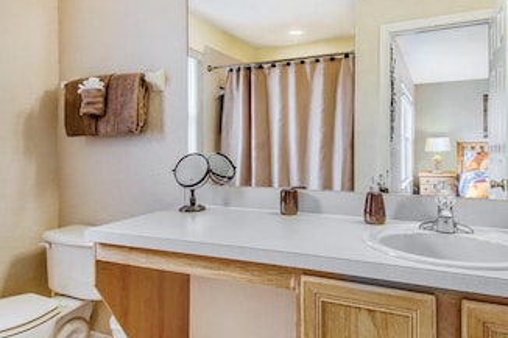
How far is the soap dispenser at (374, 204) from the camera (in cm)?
144.8
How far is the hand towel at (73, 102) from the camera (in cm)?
206.1
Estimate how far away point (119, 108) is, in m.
1.93
